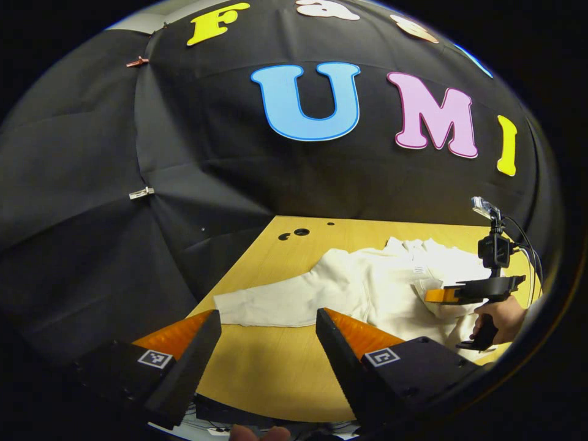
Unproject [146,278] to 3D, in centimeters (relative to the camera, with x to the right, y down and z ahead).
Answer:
(-53.6, 24.5, 54.2)

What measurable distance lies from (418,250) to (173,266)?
0.863 metres

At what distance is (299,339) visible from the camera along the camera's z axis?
0.281 m

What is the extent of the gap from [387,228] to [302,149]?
0.425 meters

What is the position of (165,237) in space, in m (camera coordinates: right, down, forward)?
(-0.482, 0.074, 0.625)

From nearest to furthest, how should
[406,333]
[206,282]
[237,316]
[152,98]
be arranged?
[406,333], [237,316], [152,98], [206,282]

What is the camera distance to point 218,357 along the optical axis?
0.774 feet

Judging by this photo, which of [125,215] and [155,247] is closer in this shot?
[125,215]

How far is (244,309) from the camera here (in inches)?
13.68

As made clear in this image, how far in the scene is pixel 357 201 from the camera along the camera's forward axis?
2.226 ft

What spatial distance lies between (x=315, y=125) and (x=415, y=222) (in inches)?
21.23

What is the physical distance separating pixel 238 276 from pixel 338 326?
0.402 meters

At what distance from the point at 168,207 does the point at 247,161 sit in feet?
1.146

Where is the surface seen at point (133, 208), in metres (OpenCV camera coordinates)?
(-0.546, -0.052, 0.507)

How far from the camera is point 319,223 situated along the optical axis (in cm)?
72.9

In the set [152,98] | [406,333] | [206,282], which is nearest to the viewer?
[406,333]

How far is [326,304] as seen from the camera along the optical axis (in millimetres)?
358

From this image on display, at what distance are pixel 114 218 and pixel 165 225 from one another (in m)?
0.206

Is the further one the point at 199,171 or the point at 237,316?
the point at 199,171

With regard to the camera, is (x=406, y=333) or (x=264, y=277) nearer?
(x=406, y=333)

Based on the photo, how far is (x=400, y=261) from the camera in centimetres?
44.6

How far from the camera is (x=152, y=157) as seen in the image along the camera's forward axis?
53.5 cm

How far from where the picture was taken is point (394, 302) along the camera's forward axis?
1.044ft
